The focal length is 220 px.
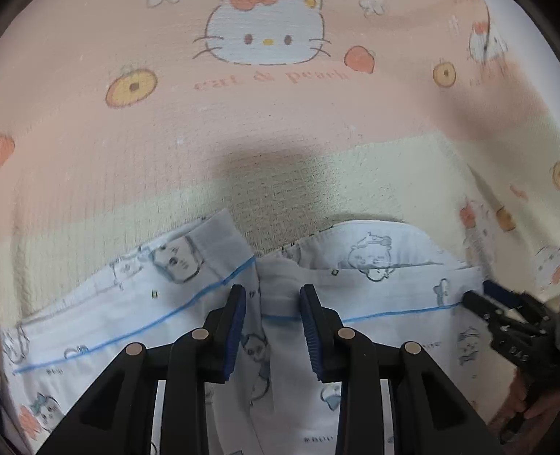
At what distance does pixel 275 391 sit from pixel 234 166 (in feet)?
0.564

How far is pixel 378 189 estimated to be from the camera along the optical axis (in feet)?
0.658

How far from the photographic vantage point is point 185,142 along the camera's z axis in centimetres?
18.4

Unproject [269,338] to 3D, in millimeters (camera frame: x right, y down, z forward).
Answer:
(-6, 62, 115)

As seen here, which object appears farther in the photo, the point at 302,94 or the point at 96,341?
the point at 302,94

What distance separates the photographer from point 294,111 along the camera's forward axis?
0.221 meters

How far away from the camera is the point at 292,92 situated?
23.1 centimetres

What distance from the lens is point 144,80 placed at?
0.194 m

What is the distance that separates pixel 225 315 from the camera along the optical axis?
8.9 centimetres

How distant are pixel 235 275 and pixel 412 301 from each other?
0.432ft

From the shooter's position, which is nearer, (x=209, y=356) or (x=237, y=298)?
(x=209, y=356)

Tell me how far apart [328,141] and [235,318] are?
19.0 cm

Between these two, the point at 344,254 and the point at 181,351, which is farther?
the point at 344,254

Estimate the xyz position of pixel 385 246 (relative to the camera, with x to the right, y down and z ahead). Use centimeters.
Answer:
(7.9, 1.3, 15.4)

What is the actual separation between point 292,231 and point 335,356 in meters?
0.108

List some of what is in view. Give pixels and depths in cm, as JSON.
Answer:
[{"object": "pale blue cartoon-print cotton garment", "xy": [367, 319], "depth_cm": 13.3}]

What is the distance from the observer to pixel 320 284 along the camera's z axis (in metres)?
0.135

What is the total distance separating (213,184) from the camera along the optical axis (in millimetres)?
176
